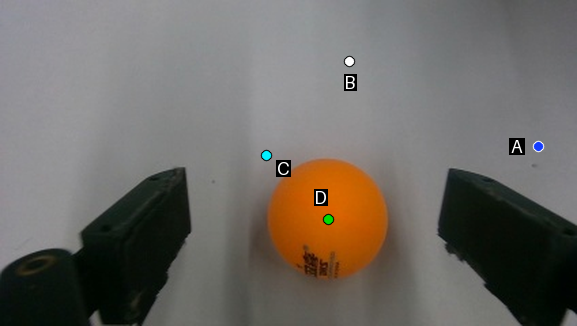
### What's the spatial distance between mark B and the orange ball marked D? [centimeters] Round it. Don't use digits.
Nine centimetres

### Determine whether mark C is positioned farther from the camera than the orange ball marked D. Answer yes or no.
Yes

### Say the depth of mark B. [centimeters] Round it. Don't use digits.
Fourteen centimetres

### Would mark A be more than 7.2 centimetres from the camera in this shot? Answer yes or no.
Yes

